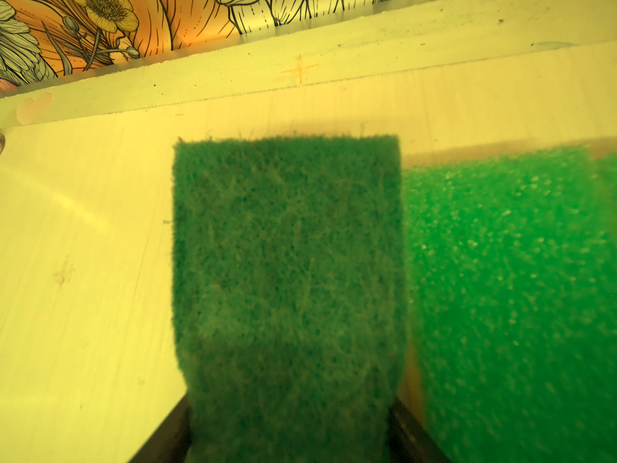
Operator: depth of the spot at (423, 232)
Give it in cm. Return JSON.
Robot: {"result_cm": 9.8}
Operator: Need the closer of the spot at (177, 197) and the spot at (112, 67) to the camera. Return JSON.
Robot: {"result": "spot at (177, 197)"}
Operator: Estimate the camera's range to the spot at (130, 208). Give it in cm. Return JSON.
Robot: {"result_cm": 14.3}
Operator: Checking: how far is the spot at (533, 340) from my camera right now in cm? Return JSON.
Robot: {"result_cm": 8.1}
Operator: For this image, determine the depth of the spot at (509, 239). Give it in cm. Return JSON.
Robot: {"result_cm": 9.2}
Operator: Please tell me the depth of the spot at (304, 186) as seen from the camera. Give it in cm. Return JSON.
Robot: {"result_cm": 7.5}
